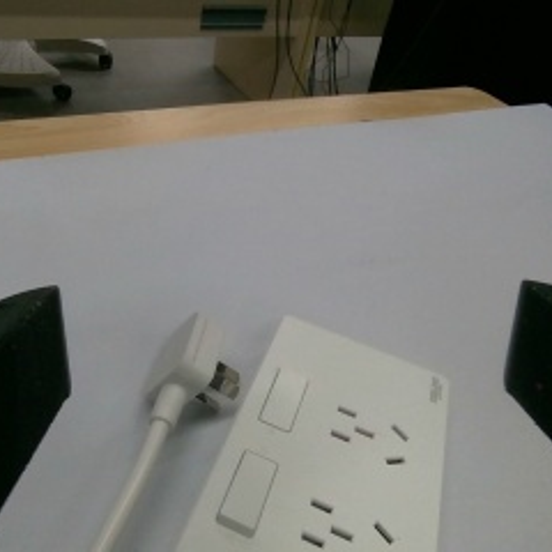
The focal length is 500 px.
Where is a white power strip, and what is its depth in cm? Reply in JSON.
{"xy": [327, 461], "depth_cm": 19.3}
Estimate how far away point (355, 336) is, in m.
0.278
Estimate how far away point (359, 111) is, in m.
0.541
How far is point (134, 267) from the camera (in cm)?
29.1
